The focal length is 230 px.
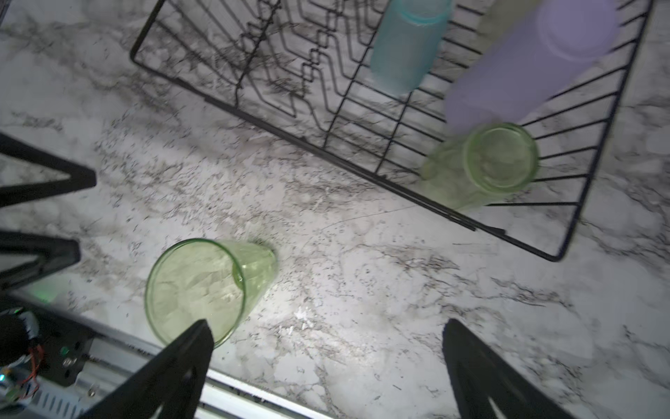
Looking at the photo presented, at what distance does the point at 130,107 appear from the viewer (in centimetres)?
36.4

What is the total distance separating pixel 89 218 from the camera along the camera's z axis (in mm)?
347

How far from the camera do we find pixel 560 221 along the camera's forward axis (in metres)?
0.31

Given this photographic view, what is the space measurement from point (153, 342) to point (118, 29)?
45.9cm

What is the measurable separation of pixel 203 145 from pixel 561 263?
510 mm

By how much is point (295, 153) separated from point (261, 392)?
30.3 centimetres

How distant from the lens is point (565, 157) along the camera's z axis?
315mm

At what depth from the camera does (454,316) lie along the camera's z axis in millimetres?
301

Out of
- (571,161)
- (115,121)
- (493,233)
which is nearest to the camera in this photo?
(493,233)

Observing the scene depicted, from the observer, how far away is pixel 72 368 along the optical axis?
1.036 feet

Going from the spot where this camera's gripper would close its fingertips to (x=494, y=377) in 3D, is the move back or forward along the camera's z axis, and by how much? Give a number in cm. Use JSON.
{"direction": "back", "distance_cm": 2.8}

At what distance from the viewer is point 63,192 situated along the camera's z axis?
185mm

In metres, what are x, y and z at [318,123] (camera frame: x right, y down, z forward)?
(-0.010, -0.106, 0.341)

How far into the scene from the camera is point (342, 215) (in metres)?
0.32

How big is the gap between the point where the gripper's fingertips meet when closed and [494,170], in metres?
0.20

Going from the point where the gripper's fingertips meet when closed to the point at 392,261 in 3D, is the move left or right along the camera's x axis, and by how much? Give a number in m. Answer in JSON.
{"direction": "right", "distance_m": 0.090}

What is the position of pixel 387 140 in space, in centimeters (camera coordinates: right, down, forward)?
(8.9, -8.0, 33.2)

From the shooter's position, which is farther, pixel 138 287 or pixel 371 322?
pixel 138 287

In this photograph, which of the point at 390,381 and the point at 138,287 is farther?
the point at 138,287

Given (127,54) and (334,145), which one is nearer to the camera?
(334,145)

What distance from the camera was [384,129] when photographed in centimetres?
33.3

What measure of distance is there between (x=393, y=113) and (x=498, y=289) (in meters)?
0.26

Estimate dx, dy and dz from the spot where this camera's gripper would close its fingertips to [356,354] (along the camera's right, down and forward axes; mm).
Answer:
(42, 135, 208)

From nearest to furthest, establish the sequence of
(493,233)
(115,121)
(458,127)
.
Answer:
(493,233) < (458,127) < (115,121)

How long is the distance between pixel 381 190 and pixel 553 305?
253mm

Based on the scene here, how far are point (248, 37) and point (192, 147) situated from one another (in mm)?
181

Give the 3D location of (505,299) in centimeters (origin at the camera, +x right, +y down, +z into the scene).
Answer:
(23.1, 11.8, 29.9)
